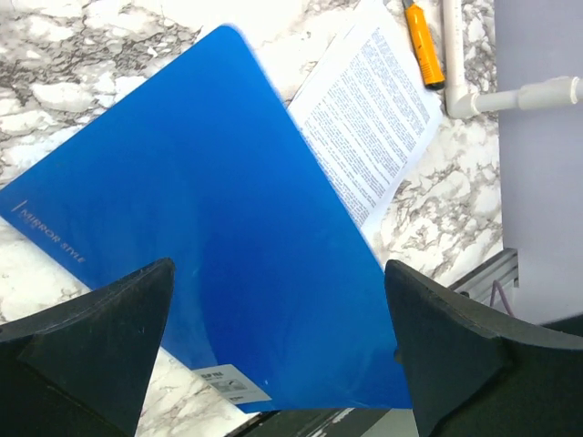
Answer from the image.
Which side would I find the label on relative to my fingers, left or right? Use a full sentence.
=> To grasp the label, the jaws have to slide left.
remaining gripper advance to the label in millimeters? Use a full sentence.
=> In the gripper's forward direction, the gap from the tips to the label measures 20 millimetres.
